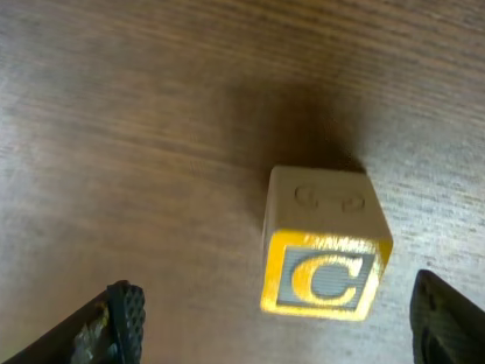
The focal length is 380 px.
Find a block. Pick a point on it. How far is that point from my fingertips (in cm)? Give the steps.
Where the fingertips would meet: at (261, 300), depth ≈ 9.5 cm
Block: at (327, 233), depth ≈ 9.2 cm
Ahead = object depth − fingertip depth = 9.2 − 9.5 = -0.3 cm
Right of the fingertips ≈ 1.6 cm
Down from the fingertips ≈ -1.7 cm
Straight-line distance = √(ahead² + right² + down²) = √((-0.3)² + 1.6² + (-1.7)²) = 2.4 cm
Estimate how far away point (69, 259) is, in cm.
13.8
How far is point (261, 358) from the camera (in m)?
0.166
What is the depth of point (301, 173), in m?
0.112
